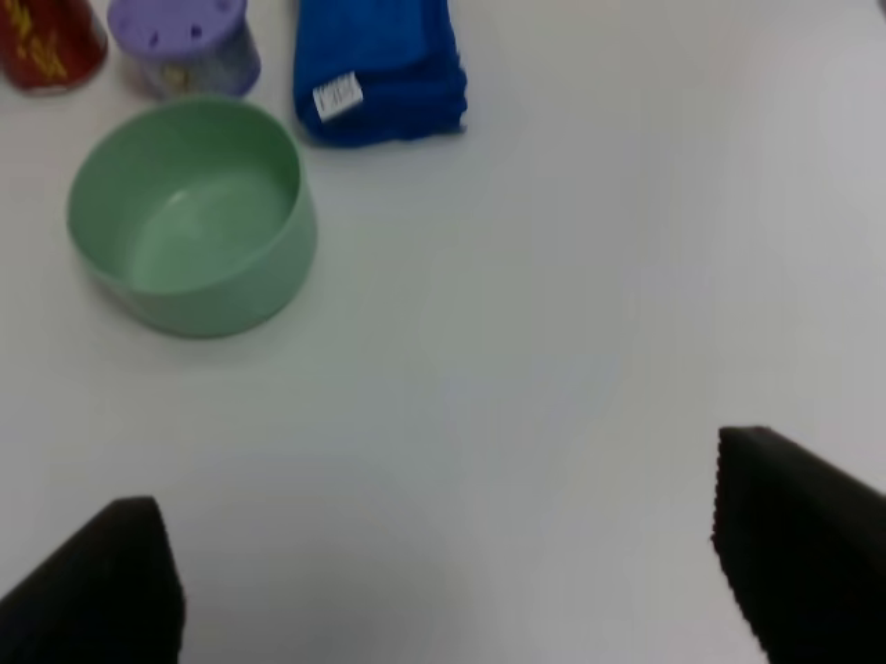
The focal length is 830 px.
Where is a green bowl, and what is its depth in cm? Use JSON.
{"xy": [191, 220], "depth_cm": 47.0}
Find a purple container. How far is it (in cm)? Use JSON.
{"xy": [188, 44], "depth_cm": 47.5}
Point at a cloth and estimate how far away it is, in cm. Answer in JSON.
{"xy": [395, 42], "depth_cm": 47.0}
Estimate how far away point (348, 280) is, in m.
0.45
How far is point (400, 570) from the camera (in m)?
0.36
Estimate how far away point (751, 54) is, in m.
0.52
